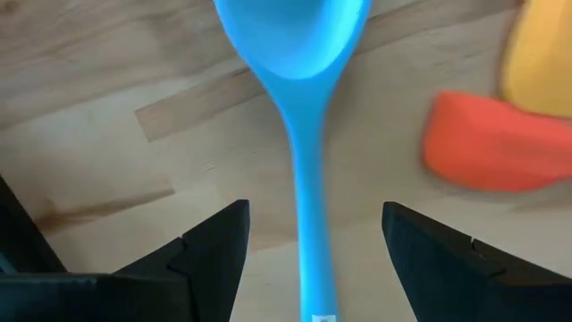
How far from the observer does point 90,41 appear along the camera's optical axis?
4.97 inches

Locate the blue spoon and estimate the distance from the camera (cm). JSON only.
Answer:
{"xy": [299, 116], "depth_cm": 11.8}

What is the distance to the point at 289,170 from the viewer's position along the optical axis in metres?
0.140

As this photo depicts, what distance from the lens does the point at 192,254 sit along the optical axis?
0.210ft

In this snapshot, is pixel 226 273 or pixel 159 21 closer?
pixel 226 273

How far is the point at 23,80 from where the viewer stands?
5.27 inches

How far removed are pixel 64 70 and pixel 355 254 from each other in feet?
0.547

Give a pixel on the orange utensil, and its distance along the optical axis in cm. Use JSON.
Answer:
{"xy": [487, 143], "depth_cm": 12.8}

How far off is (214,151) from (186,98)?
27 millimetres

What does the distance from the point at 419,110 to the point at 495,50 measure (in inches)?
1.46

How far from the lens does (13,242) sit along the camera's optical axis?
0.512 ft

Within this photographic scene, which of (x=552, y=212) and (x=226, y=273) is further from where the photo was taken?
(x=552, y=212)

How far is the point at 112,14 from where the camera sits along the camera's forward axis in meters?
0.122

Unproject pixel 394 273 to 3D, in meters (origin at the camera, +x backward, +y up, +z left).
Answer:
(-0.157, -0.060, -0.058)

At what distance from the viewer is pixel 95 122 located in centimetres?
13.8

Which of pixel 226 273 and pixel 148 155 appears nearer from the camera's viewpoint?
pixel 226 273

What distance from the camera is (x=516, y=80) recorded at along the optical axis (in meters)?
0.118

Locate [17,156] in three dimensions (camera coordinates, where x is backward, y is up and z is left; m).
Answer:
(-0.147, 0.003, 0.139)
